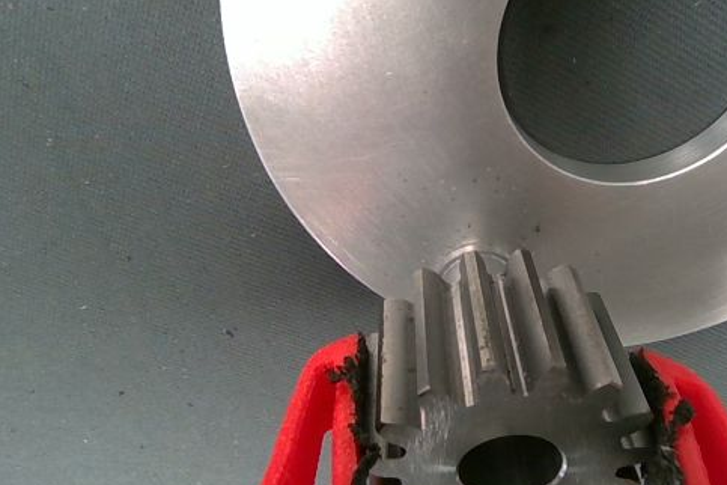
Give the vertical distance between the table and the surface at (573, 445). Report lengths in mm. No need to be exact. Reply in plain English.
It's 50 mm up.
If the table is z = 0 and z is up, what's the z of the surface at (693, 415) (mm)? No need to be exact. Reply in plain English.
Its height is 51 mm.
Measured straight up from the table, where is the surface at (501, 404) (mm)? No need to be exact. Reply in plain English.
It's 50 mm up.
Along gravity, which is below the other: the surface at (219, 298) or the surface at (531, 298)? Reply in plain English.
It's the surface at (219, 298).
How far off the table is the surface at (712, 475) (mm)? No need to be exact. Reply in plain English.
Its height is 57 mm.
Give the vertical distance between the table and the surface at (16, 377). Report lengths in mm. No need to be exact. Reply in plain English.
It's 0 mm up.
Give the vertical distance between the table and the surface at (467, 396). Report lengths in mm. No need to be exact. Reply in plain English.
Its height is 49 mm.
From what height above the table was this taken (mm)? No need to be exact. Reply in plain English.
It's 99 mm up.
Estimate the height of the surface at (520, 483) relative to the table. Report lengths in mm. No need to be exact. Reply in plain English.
Its height is 48 mm.
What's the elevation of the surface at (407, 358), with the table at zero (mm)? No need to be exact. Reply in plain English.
Its height is 42 mm.
